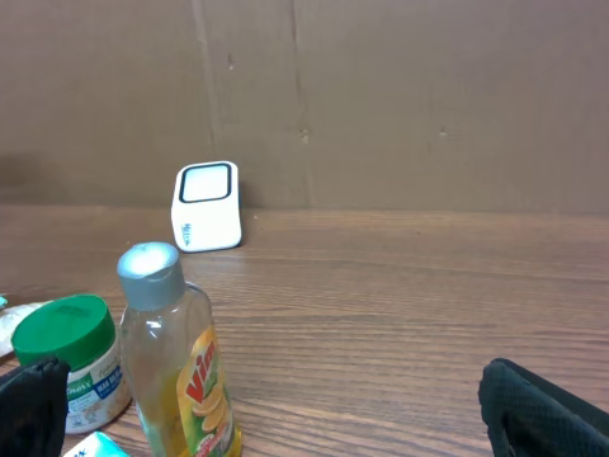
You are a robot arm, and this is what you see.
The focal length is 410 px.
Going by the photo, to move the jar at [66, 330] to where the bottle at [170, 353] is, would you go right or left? right
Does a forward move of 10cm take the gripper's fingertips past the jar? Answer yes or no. no
